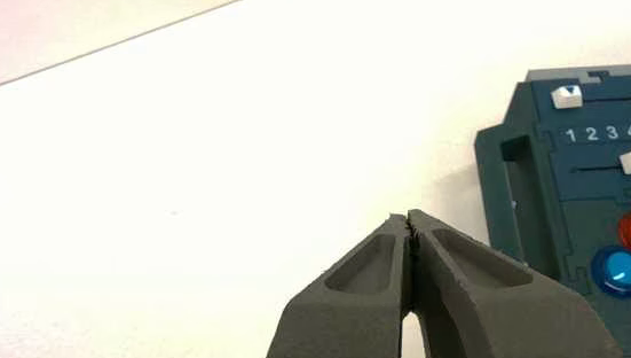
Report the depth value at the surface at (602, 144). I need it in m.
The surface at (602, 144) sits about 0.332 meters away.

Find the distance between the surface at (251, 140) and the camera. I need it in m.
0.475 meters.

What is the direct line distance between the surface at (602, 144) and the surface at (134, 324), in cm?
Around 38.2 centimeters, point to point.

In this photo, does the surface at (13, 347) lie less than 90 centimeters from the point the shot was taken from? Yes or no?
yes

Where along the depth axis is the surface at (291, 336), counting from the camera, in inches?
It's about 3.0 inches away.

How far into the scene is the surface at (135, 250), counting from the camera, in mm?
Maybe 443 millimeters.

